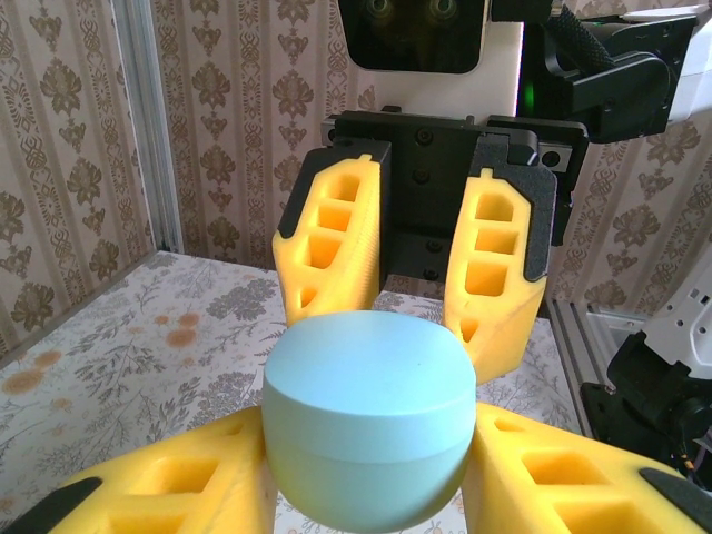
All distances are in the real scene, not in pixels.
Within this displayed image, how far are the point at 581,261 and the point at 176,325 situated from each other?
0.65 metres

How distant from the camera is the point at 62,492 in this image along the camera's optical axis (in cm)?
6.0

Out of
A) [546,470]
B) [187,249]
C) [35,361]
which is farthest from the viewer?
[187,249]

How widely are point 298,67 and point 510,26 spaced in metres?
0.61

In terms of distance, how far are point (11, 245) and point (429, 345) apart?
66.6 centimetres

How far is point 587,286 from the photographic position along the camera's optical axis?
0.73 m

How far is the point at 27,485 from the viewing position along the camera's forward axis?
406 millimetres

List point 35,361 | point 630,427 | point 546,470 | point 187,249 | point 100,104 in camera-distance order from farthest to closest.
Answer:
point 187,249, point 100,104, point 35,361, point 630,427, point 546,470

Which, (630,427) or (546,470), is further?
(630,427)

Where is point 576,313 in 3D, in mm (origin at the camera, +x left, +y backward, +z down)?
(-367, -728, 77)

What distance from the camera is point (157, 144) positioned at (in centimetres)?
75.9

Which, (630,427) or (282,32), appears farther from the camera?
(282,32)

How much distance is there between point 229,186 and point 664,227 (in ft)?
2.38

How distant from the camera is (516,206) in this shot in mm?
123

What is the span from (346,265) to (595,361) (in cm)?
62.6

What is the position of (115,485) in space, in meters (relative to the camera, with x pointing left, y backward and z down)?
(0.035, -0.062, 0.031)

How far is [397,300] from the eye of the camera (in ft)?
2.37

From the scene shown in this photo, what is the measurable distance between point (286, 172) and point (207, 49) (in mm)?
226

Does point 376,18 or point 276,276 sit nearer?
point 376,18

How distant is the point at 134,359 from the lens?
55.9cm

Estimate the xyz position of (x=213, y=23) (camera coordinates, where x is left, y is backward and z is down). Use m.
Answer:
(0.226, -0.662, -0.376)

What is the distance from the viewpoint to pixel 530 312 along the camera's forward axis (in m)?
0.11

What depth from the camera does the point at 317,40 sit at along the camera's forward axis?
642 millimetres
